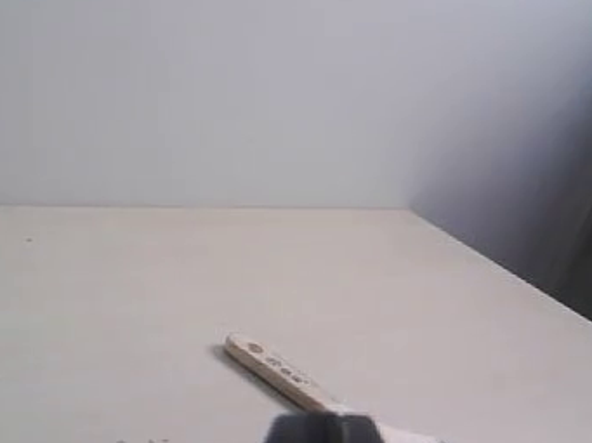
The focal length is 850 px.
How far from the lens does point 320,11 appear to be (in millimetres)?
866

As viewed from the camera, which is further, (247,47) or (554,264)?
(554,264)

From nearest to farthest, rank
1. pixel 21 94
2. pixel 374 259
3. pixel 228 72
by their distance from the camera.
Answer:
pixel 21 94
pixel 228 72
pixel 374 259

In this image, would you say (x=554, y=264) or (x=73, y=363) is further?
(x=554, y=264)

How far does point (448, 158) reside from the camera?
1142 mm

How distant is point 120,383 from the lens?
544 millimetres

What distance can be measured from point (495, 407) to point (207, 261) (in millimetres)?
280

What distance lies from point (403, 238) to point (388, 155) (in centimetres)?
10.9

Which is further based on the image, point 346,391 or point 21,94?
point 21,94

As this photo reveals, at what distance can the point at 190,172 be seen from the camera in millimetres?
859

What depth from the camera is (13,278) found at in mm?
625

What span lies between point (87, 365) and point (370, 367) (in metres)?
0.232

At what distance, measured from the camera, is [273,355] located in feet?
2.051

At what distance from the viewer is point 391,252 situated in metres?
0.956

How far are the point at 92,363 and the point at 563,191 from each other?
3.389ft

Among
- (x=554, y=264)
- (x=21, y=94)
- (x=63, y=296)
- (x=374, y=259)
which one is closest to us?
(x=63, y=296)

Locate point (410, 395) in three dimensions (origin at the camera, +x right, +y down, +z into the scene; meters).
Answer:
(0.089, 0.135, 0.656)

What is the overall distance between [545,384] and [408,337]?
130 mm

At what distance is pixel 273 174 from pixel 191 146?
0.124 metres

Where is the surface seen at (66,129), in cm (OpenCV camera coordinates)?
(-19.7, -7.9, 74.5)

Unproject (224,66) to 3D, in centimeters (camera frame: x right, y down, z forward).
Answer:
(-6.8, -14.7, 82.3)

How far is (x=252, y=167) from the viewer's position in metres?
0.913

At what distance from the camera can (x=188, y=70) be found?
797mm
